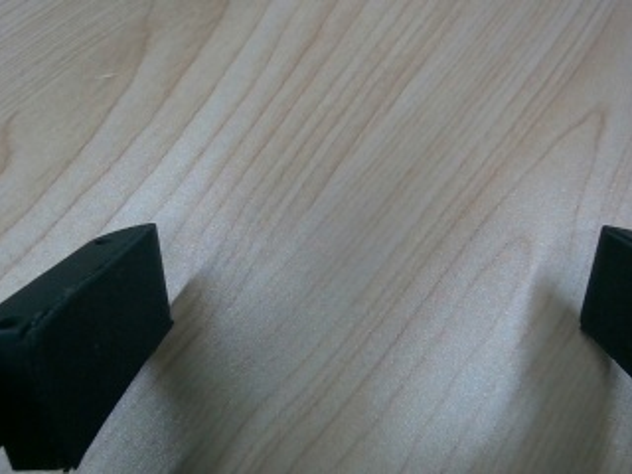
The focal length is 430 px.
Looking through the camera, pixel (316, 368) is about 92mm away.
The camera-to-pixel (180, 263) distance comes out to 103mm.
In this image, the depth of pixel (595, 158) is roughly 109mm.
